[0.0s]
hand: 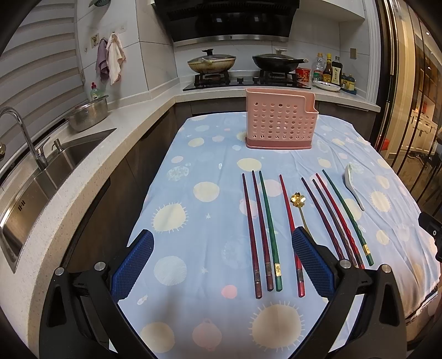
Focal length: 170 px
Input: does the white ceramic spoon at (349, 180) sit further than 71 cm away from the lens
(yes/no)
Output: No.
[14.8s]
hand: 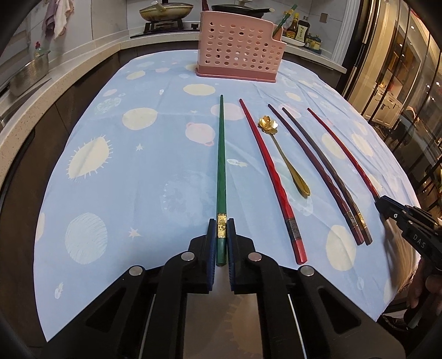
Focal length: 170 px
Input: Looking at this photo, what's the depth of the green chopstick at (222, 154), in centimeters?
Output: 17.1 cm.
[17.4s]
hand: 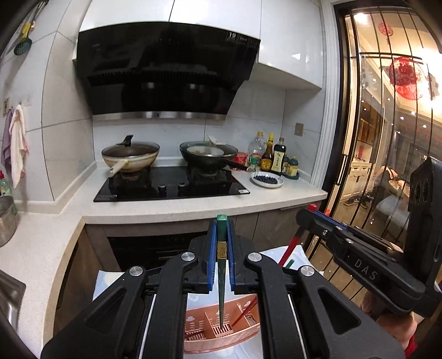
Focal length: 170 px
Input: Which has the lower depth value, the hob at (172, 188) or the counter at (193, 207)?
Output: The counter.
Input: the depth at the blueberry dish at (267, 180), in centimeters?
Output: 99.8 cm.
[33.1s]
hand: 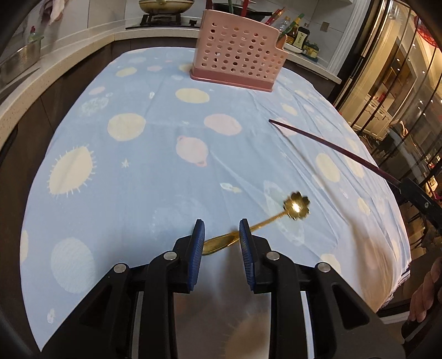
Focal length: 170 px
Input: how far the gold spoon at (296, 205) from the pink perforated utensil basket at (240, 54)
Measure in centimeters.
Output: 27.6 cm.
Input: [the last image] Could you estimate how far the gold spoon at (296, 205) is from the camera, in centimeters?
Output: 16.2 cm.
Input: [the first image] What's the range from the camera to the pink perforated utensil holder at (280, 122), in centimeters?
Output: 37.5 cm.
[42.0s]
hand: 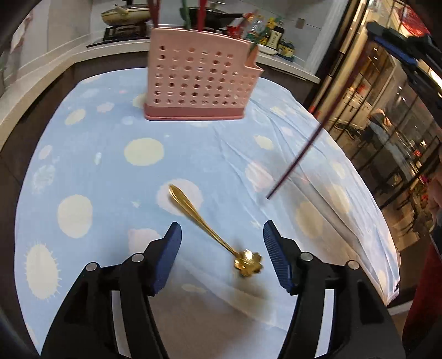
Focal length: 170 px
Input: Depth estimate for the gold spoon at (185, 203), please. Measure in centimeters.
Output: 17.3 cm.
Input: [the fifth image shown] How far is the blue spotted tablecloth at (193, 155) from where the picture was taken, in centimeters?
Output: 22.1 cm.
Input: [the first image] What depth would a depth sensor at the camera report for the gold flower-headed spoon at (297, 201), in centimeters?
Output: 27.6 cm.
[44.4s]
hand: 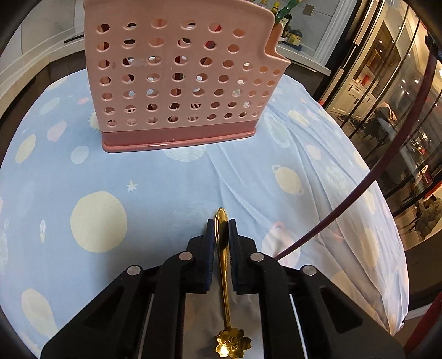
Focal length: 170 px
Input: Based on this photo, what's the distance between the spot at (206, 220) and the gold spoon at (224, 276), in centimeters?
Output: 4.7 cm.
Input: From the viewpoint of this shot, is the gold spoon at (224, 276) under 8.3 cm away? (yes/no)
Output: No.
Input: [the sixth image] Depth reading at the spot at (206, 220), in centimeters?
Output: 13.3 cm.
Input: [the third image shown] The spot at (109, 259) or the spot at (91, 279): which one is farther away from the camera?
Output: The spot at (109, 259).
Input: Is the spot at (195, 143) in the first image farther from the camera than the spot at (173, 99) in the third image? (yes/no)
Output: No.
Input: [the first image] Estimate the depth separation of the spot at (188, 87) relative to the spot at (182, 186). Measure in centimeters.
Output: 57.8 cm.
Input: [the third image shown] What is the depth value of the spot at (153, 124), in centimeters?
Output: 100.6 cm.
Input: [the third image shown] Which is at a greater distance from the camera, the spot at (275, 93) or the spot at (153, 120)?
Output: The spot at (275, 93).
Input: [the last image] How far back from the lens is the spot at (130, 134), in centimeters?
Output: 13.9 cm.
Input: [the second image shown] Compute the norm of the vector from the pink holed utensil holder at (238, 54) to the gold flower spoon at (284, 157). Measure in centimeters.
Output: 24.4 cm.
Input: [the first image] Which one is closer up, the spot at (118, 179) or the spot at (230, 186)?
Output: The spot at (230, 186).
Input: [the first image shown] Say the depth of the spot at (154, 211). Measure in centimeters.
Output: 28.9 cm.
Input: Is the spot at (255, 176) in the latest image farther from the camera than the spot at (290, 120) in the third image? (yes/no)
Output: No.
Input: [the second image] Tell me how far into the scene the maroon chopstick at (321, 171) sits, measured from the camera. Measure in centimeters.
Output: 17.5 cm.
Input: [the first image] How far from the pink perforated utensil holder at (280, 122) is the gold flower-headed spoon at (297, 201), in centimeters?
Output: 19.9 cm.
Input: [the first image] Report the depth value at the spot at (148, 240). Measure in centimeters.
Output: 10.0 cm.
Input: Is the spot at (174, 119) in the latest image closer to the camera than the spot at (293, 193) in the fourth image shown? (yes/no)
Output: Yes.
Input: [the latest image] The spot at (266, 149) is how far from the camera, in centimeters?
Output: 20.1 cm.
